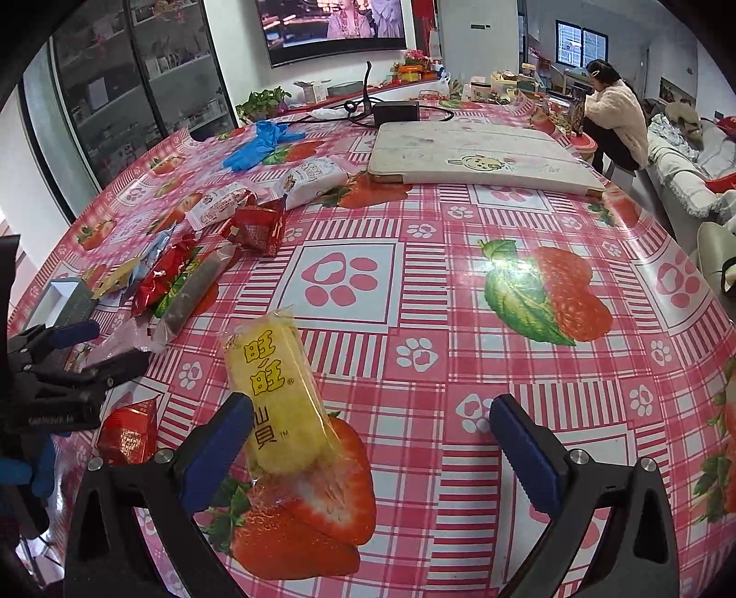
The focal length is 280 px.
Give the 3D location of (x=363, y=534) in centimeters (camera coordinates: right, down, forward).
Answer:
(-0.3, 8.7, 8.8)

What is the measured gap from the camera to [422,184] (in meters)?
0.23

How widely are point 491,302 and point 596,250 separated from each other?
0.367 ft

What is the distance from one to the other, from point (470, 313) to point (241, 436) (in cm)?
12.4

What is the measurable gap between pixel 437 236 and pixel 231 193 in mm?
204

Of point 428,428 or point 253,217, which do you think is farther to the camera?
point 253,217

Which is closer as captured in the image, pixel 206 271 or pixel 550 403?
pixel 550 403

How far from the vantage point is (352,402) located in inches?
4.86

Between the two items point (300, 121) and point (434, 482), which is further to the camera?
point (300, 121)

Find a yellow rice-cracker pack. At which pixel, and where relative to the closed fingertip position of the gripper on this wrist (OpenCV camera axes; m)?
(276, 396), offset (-0.042, -0.001, -0.014)

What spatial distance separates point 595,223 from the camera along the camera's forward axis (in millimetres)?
180

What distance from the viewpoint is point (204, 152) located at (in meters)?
0.48

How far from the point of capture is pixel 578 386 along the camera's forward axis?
10.9 centimetres

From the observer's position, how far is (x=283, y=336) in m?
0.13

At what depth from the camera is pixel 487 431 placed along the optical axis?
10.7 centimetres

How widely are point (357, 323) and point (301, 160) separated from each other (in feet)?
0.86

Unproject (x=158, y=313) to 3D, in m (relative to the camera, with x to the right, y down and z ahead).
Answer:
(-0.166, -0.001, 0.177)

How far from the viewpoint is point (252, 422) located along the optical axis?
0.11 meters
